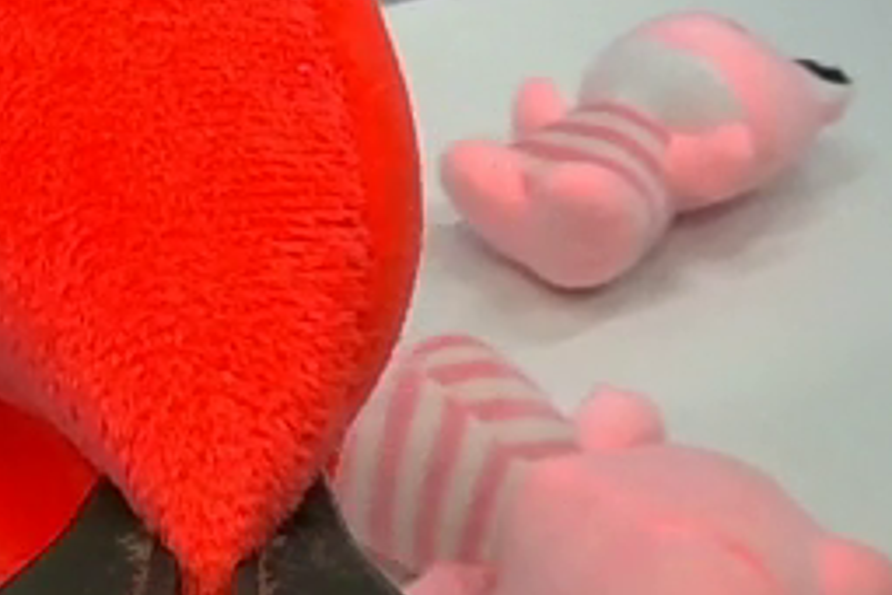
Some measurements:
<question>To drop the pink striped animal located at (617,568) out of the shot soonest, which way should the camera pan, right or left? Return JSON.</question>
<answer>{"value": "left"}</answer>
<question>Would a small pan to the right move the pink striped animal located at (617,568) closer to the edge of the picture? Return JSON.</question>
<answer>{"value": "no"}</answer>
